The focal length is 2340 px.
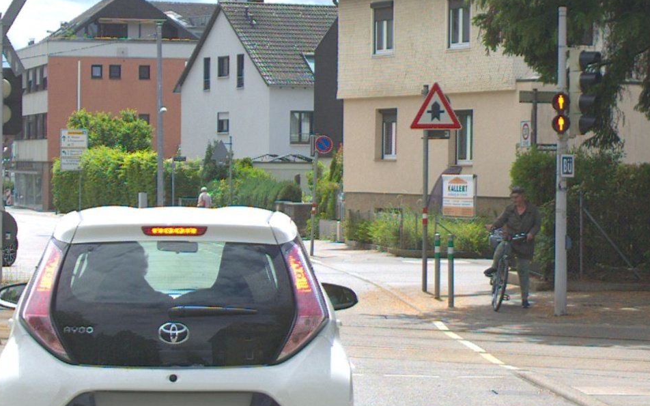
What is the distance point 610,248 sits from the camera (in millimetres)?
36012

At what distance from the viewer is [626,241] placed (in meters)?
34.4

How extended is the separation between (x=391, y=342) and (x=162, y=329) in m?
16.5

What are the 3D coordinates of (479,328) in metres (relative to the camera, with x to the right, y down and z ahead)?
(1.93, 1.56, 29.32)

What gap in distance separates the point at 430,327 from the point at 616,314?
290cm

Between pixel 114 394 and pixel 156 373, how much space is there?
0.23 metres

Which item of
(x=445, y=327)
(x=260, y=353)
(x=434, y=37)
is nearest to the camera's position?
(x=260, y=353)

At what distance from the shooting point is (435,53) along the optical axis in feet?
199

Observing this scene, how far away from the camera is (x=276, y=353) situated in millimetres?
10205

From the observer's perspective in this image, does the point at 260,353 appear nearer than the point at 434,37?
Yes

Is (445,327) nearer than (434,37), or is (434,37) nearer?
(445,327)

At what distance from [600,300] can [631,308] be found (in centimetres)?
111

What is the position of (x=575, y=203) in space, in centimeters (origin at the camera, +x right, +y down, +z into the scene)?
(370, 0, 3482)

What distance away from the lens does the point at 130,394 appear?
399 inches

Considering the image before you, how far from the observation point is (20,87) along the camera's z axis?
35.3 meters

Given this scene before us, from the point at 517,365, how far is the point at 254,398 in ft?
46.1

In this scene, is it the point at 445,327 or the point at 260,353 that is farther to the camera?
the point at 445,327

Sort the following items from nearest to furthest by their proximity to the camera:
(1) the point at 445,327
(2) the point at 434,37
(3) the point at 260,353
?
(3) the point at 260,353
(1) the point at 445,327
(2) the point at 434,37

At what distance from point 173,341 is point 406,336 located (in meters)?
17.9

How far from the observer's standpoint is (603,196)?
113 ft

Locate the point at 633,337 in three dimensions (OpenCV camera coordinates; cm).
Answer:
(373, 162, 2845)

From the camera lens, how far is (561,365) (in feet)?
79.6

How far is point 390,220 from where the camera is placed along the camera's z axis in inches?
2349
